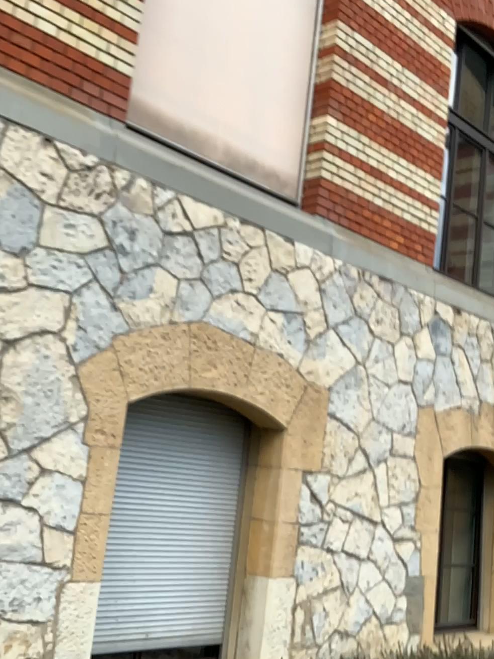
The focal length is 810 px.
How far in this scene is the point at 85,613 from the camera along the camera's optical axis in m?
4.37

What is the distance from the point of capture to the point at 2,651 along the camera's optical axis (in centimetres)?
398

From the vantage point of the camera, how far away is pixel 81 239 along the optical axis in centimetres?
443

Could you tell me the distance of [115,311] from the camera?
15.0 feet

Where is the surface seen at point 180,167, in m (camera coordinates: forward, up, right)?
(4.96, 0.99, -0.41)

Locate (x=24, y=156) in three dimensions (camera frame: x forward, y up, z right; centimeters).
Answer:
(421, 89, -115)

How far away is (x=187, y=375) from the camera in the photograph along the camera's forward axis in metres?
4.84

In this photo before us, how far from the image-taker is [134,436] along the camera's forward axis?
193 inches

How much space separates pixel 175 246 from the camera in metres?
4.88

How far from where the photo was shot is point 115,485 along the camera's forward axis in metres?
4.83

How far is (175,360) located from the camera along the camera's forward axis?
4.80m

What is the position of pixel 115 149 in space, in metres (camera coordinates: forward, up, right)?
(4.65, 1.03, -0.75)
